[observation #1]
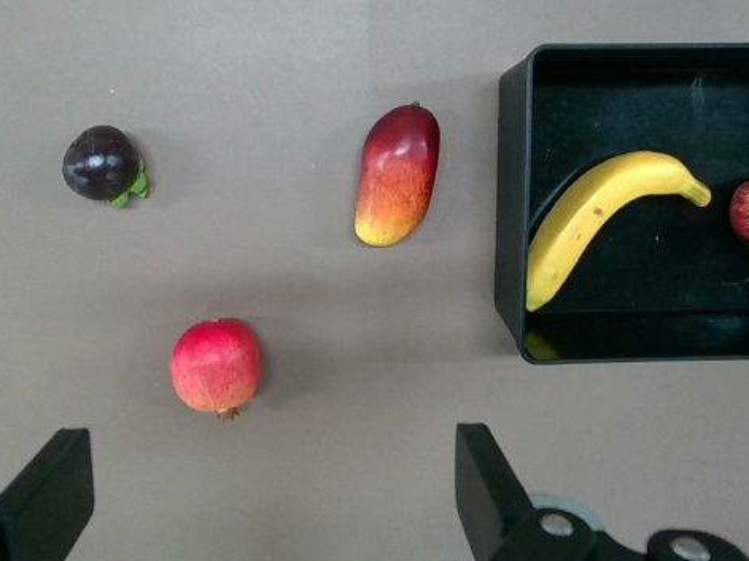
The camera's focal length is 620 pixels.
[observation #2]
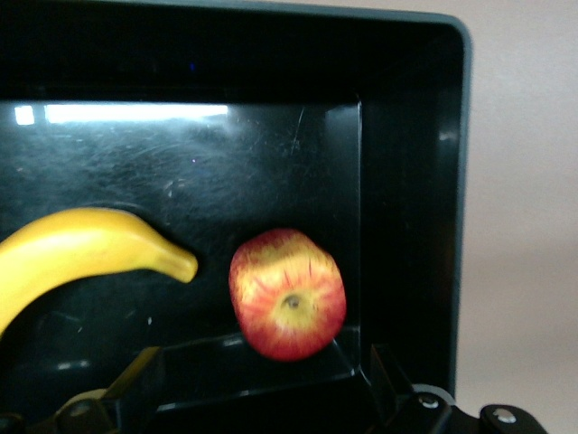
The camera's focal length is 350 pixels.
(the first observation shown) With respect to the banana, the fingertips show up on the left side of the frame.
